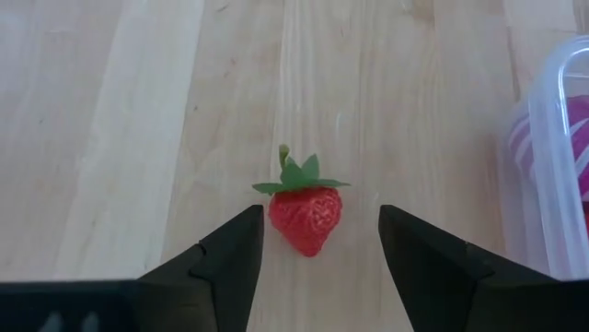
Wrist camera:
<question>How far to go forward till I'm level with the red strawberry located at (306,210)? No need to be exact.</question>
<answer>Roughly 1 cm ahead of the tips.</answer>
